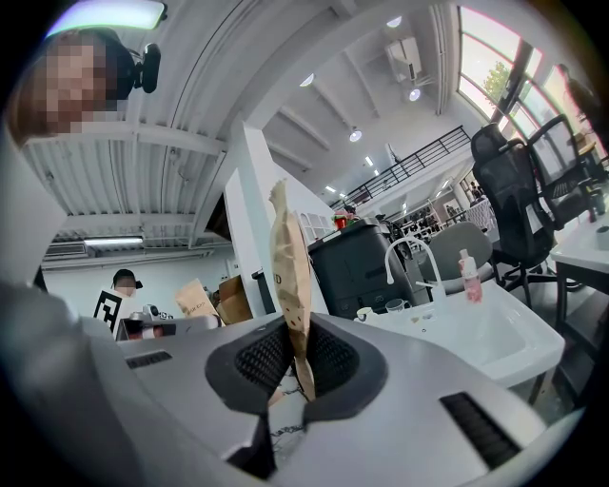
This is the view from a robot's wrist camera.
Q: Depth ordering question: the spot at pixel (407, 173) in front of the spot at pixel (182, 224) relative to the camera? Answer yes or no.
A: no
Q: Is the spot at pixel (268, 276) nearer than 2 m to the camera or not? Answer yes or no.
A: yes
Q: Looking at this photo, would you say the spot at pixel (361, 187) is nearer to the camera than the spot at pixel (245, 267)? Answer yes or no.
A: no
Q: is the spot at pixel (342, 191) more distant from the lens than the spot at pixel (306, 107)
Answer yes or no.
A: yes
Q: In three-dimensional space, how far apart are the spot at pixel (306, 107) and the spot at pixel (268, 276)? Measure in meters.
A: 5.58 m
Q: How far does the spot at pixel (361, 187) sit from the spot at pixel (245, 267)? Measure in meters.
A: 6.05 m
